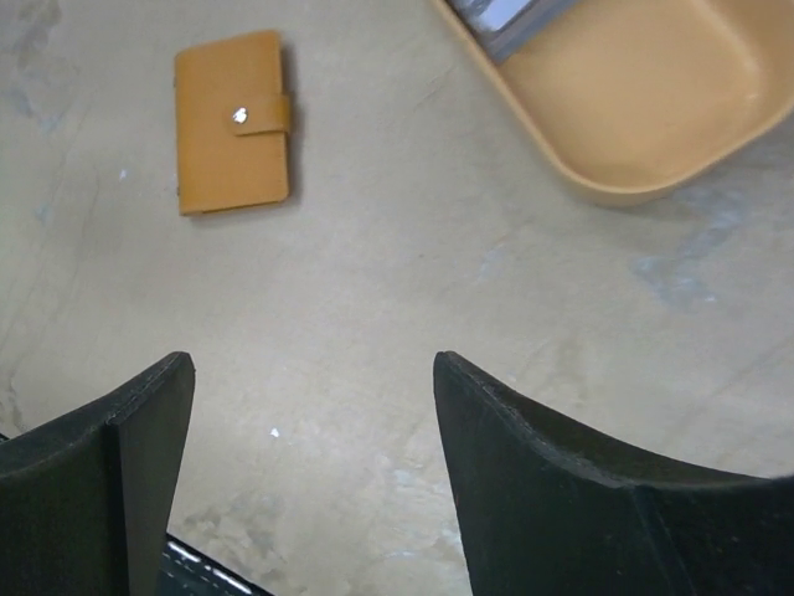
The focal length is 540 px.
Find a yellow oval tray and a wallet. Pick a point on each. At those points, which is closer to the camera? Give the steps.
Yellow oval tray: at (649, 83), depth ≈ 25.1 cm
Wallet: at (232, 99), depth ≈ 32.7 cm
Depths: 25.1 < 32.7
Closer: yellow oval tray
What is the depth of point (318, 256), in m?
0.322
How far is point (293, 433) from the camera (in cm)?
32.8
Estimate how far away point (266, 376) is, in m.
0.335
